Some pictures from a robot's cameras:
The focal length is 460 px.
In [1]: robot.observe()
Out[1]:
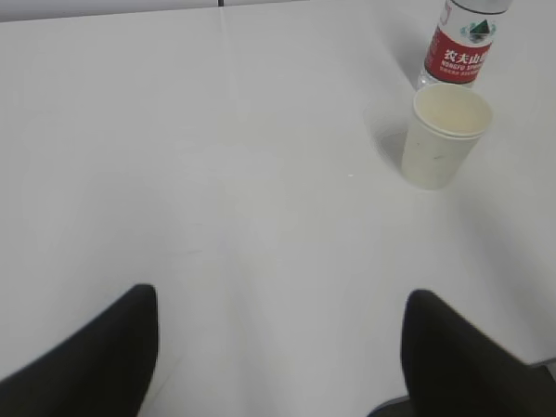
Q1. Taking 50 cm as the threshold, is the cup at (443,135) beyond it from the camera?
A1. no

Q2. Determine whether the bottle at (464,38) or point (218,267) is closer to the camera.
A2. point (218,267)

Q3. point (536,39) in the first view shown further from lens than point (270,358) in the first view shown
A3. yes

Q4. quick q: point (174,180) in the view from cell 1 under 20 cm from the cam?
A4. no

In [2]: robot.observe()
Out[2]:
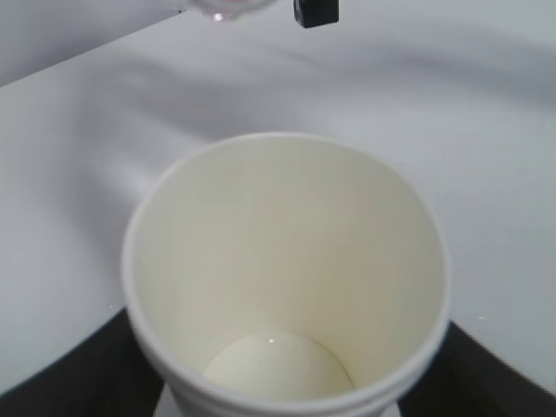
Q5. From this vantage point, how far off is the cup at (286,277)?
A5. 13.8 cm

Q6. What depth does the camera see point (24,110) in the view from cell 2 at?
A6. 32.1 cm

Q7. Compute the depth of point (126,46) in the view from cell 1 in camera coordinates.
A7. 60.6 cm

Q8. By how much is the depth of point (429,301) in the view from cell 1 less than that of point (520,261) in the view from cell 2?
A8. 9.6 cm

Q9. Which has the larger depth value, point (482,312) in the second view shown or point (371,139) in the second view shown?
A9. point (371,139) in the second view shown

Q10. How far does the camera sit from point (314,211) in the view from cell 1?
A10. 43.1 cm

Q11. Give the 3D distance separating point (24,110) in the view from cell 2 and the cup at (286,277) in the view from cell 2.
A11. 27.2 cm

